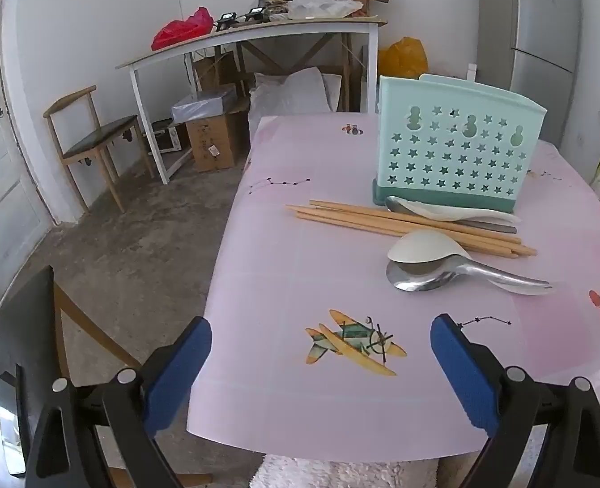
What's the camera depth reading for the metal spoon at <425, 280>? (Unit: centimetres) Round it. Answer: The metal spoon at <425, 280> sits about 20 cm away.
What's the range from the camera to the mint-green utensil holder at <457, 148>? (Unit: centimetres) Round it. Answer: It's about 23 cm away.
Compare the depth of the white desk at <253, 32> and the pink table at <303, 272>; which is closer to the camera? Answer: The pink table is closer.
